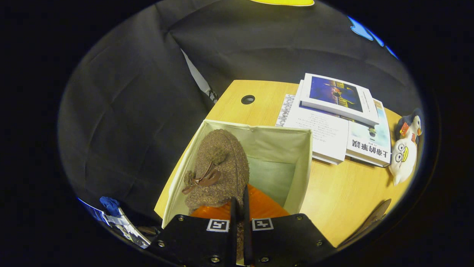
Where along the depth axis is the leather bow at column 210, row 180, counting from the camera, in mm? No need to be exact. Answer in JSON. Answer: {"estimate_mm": 115}
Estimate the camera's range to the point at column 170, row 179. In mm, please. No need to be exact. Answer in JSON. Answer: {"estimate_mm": 391}
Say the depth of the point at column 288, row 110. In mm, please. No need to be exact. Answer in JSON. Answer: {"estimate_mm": 353}
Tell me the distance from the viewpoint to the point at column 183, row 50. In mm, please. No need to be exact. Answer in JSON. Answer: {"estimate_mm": 536}
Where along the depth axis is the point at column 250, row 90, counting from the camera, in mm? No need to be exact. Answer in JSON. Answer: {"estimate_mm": 529}
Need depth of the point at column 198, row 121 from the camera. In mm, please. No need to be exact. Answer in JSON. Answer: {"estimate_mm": 846}
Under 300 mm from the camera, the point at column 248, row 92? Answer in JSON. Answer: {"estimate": false}
